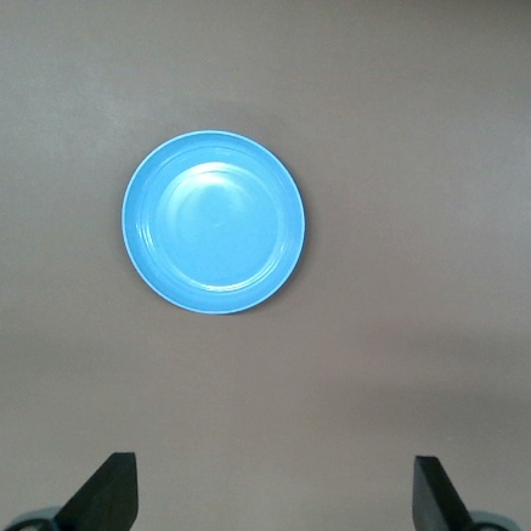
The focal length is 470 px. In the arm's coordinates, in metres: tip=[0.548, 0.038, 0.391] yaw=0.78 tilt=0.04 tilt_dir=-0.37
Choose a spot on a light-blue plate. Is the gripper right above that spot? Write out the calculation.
Light-blue plate: pixel (212, 213)
Spot straight below the gripper: (291, 292)
Offset right in the picture ≈ -0.087 m
Offset up in the picture ≈ 0.093 m
Picture right, in the arm's axes = (cos(yaw), sin(yaw)) = (cos(0.78), sin(0.78)) = (0.711, 0.703)
Picture up, in the arm's axes = (-sin(yaw), cos(yaw)) = (-0.703, 0.711)
Move = offset right × picture right + offset up × picture up = -0.087 × (0.711, 0.703) + 0.093 × (-0.703, 0.711) = (-0.127, 0.005) m
Goal = tip + move = (0.548, 0.038) + (-0.127, 0.005) = (0.421, 0.043) m
Length of the move = √((-0.127)² + 0.005²) = 0.127 m
Lined up (within 0.02 m)? 0.127 ≥ 0.02, so no
